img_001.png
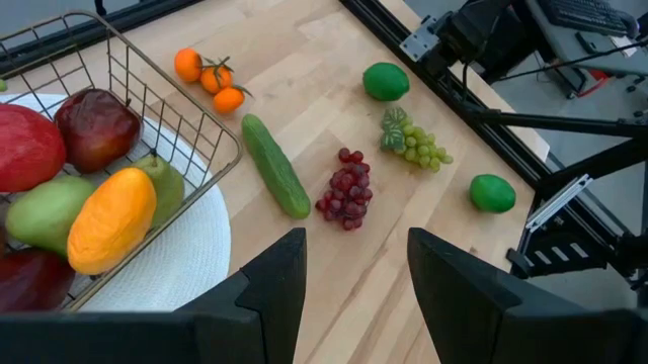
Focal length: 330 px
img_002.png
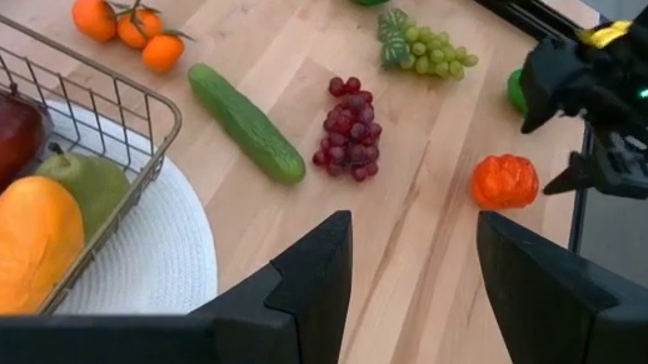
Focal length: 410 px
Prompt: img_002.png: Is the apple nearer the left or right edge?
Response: left

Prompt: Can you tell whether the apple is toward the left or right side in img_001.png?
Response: left

